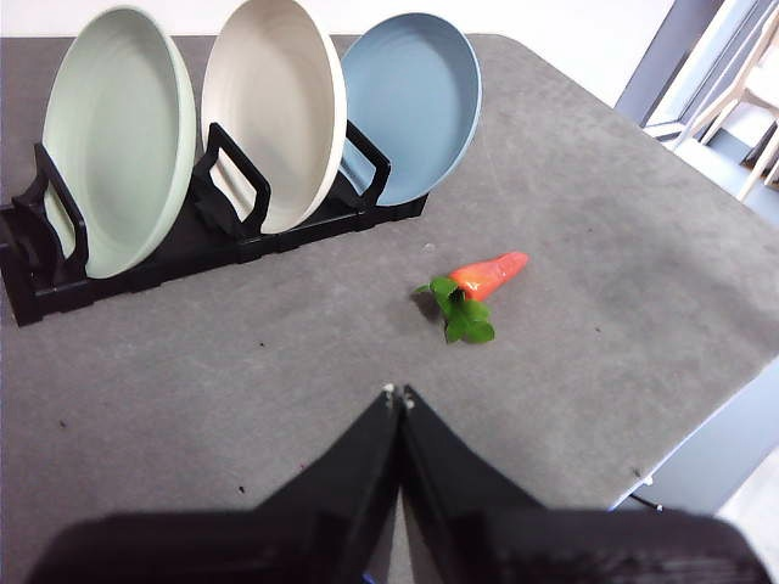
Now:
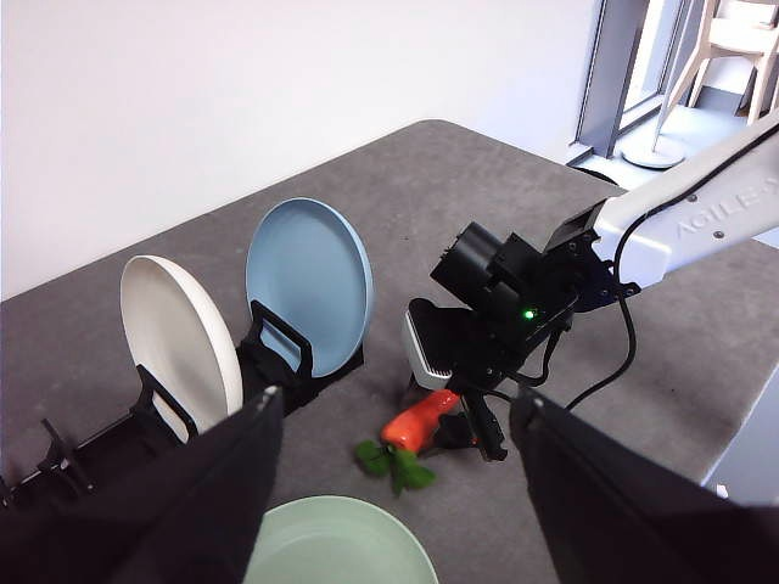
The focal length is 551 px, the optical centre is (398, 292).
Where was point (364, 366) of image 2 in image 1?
[420, 218]
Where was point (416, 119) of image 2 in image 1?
[492, 32]
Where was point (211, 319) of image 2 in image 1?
[337, 73]
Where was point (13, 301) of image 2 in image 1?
[57, 39]
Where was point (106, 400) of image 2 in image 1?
hidden
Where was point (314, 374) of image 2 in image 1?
[379, 202]
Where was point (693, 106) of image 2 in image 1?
[705, 143]
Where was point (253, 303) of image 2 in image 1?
hidden
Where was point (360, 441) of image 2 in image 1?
[411, 278]
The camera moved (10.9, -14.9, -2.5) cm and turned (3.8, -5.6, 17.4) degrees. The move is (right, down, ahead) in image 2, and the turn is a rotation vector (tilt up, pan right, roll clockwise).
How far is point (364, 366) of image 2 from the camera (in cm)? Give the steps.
In image 1: (420, 218)
Lens distortion: small
Without the rotation = (420, 218) rotated by (-3.8, 5.6, -17.4) degrees = (455, 243)
Disparity in y = 243 - 366 = -123 px
Pixels from centre = 243 - 292 = -49 px
Depth = (focal length * move down - pixels from centre * move ahead) / disparity = (551 * (-14.9) - (-49) * (-2.5)) / (-123) = (-8209.9 - 122.5) / (-123) = -8332.4 / (-123) = 67.7 cm
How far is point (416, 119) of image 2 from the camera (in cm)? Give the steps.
In image 1: (492, 32)
Lens distortion: small
Without the rotation = (492, 32) rotated by (-3.8, 5.6, -17.4) degrees = (468, 48)
Disparity in y = 48 - 119 = -71 px
Pixels from centre = 48 - 292 = -244 px
Depth = (focal length * move down - pixels from centre * move ahead) / disparity = (551 * (-14.9) - (-244) * (-2.5)) / (-71) = (-8209.9 - 610) / (-71) = -8819.9 / (-71) = 124.2 cm
